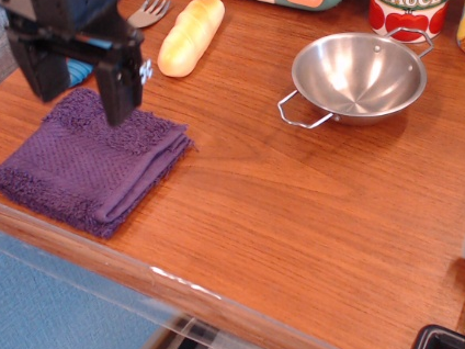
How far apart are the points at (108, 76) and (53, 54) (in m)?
0.066
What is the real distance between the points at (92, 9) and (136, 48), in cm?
3.7
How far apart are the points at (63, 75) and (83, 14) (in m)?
0.073
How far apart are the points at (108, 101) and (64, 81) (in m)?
0.062
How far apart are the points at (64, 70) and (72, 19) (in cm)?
7.4
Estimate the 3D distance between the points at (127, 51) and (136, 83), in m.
0.034
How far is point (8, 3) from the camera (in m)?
0.391
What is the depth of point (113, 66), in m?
0.369
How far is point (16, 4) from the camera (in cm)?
39.0
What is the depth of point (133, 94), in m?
0.410
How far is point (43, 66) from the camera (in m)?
0.414
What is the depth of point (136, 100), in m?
0.415
